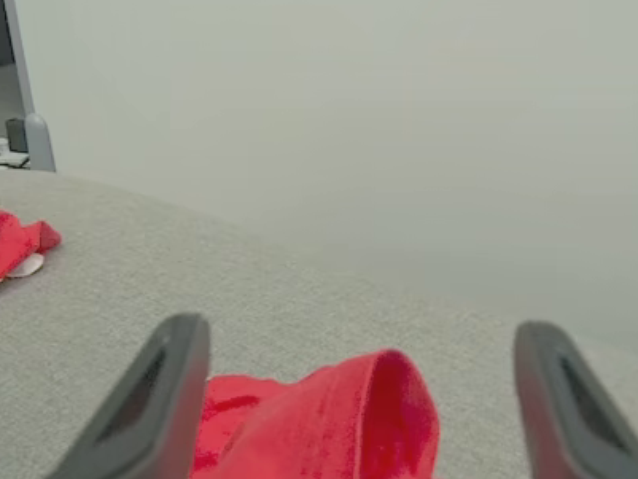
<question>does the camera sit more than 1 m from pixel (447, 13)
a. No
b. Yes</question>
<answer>a</answer>
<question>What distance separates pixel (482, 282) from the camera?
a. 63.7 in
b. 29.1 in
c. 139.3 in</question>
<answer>b</answer>
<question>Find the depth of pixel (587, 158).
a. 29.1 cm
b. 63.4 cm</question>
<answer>b</answer>
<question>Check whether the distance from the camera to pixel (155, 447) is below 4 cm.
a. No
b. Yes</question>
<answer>a</answer>
